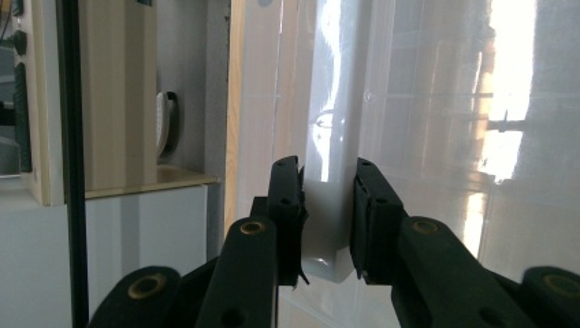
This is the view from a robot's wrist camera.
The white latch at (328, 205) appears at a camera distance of 0.10m.
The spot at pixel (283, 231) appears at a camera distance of 0.08m.
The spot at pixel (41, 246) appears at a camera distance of 1.08m.
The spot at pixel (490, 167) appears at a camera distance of 0.24m.
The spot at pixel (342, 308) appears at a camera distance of 0.36m.
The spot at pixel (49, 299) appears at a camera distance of 1.13m.
